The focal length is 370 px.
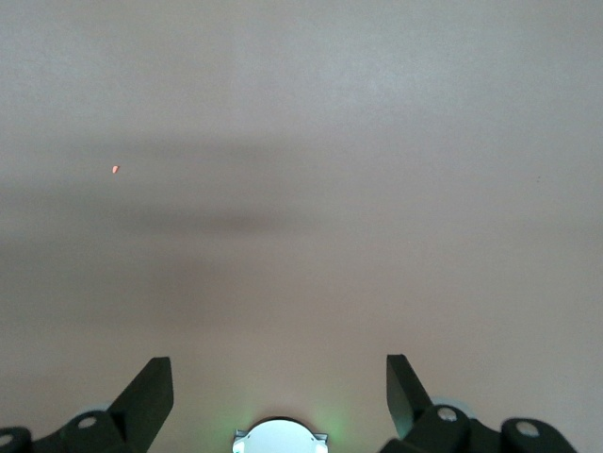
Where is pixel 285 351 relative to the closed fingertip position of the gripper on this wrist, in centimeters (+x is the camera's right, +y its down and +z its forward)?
(-2.2, 16.5, 49.9)

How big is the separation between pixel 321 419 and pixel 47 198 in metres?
0.63

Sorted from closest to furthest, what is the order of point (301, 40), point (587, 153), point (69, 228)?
point (301, 40) → point (587, 153) → point (69, 228)

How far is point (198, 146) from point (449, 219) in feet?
1.34

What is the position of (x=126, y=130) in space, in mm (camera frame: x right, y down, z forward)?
(-266, -146, 544)

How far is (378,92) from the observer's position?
0.53 meters

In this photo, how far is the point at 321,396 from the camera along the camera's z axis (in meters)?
0.69

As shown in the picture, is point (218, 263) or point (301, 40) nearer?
point (301, 40)

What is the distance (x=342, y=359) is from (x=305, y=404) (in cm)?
12.5

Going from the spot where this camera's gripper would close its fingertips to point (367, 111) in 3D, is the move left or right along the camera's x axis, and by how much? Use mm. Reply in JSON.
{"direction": "right", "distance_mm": 105}

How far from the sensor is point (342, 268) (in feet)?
2.00

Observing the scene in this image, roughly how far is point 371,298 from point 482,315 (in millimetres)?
201

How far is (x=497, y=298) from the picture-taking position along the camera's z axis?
62.6 cm

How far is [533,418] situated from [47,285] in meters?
0.94

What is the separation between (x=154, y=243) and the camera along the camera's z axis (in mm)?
600

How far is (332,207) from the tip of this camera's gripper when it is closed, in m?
0.43

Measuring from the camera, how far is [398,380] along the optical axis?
12.9 centimetres

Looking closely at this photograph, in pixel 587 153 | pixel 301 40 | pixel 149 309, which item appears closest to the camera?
pixel 301 40

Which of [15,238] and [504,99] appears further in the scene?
[15,238]

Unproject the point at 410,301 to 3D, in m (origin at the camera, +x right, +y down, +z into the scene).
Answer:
(0.184, 0.127, 0.630)

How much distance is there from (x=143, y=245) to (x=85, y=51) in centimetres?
29.7

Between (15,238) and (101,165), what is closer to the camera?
(101,165)

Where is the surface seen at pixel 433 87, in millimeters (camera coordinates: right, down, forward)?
(187, -202, 521)

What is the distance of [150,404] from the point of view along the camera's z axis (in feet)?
0.42

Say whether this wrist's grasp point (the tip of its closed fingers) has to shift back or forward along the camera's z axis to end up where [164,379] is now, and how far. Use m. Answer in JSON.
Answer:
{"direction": "back", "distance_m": 0.022}

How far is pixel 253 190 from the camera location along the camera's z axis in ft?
1.87

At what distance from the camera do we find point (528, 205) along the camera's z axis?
57.5 centimetres
